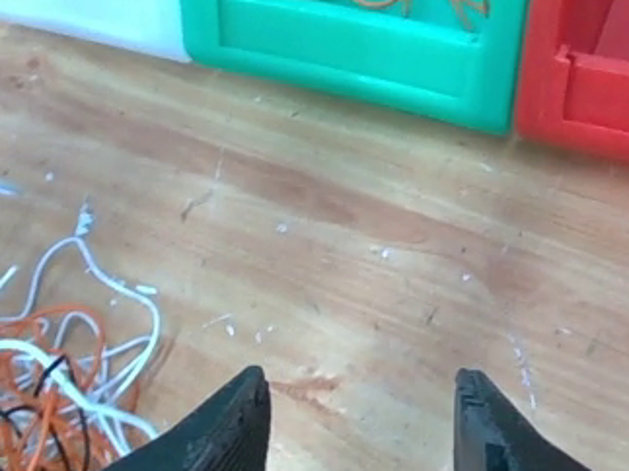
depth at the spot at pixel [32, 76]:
37 cm
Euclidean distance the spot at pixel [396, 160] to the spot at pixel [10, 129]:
17 cm
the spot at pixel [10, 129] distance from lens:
36 cm
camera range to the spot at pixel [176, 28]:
30 cm
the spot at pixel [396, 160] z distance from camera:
30 cm
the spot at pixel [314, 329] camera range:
28 cm
